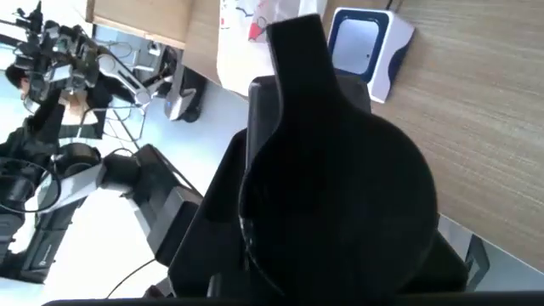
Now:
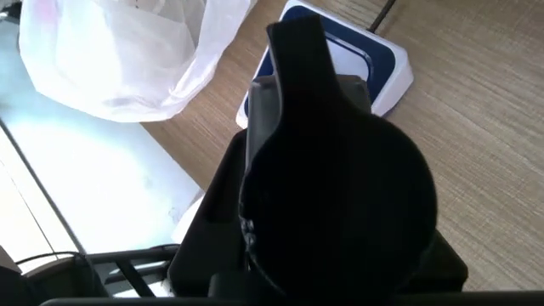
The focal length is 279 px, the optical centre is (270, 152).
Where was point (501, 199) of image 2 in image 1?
[477, 73]
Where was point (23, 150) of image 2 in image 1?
hidden
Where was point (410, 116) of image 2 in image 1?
[418, 48]
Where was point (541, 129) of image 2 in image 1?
[489, 28]
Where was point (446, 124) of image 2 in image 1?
[438, 44]
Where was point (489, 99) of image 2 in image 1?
[457, 23]
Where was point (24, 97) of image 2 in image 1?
[167, 149]
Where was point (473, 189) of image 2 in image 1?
[461, 73]
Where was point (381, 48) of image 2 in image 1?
[381, 14]
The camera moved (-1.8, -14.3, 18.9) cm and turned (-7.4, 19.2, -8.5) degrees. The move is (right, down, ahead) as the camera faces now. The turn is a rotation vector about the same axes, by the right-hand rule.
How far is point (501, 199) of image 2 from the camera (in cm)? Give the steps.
Same point in image 1: (477, 73)
Lens distortion: small
Corrected for the turn = (477, 73) rotated by (7.4, -19.2, 8.5) degrees = (372, 71)
Disparity in x = 372 - 501 = -129 px
Pixels from centre = 372 - 270 = 102 px
Depth = (focal length × move right - pixels from centre × move ahead) / disparity = (279 × (-1.8) - 102 × 18.9) / (-129) = (-502.2 - 1927.8) / (-129) = -2430 / (-129) = 18.8 cm
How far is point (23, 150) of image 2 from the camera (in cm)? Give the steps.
Same point in image 1: hidden, so can't triangulate
Depth ≈ 181.6 cm
